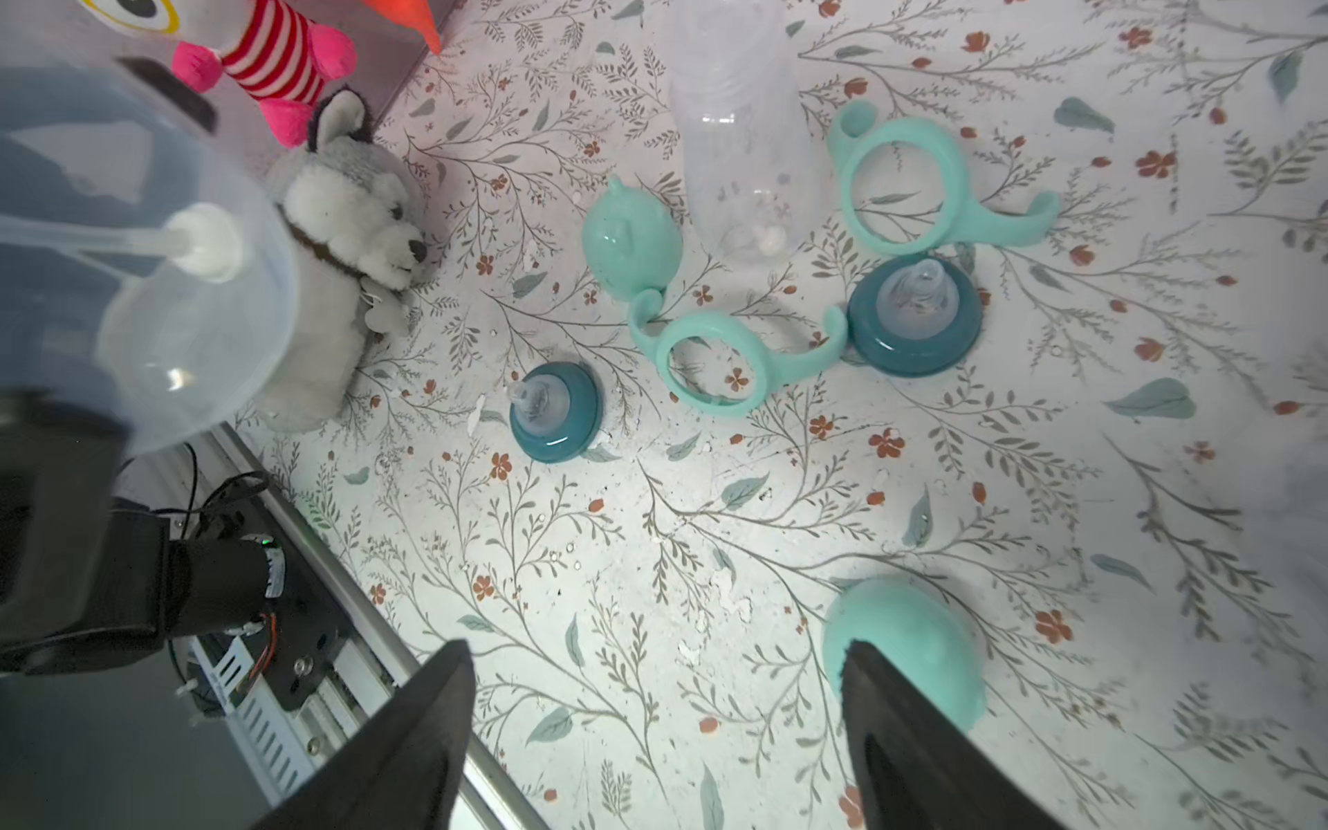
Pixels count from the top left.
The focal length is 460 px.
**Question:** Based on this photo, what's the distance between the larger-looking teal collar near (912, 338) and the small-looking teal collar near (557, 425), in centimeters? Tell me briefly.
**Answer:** About 21.5 centimeters, straight-line.

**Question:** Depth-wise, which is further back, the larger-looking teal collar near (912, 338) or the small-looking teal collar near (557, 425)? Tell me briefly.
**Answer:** It's the small-looking teal collar.

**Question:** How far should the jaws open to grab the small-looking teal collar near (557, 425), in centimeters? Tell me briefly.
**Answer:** Around 6.2 centimeters, I'd say.

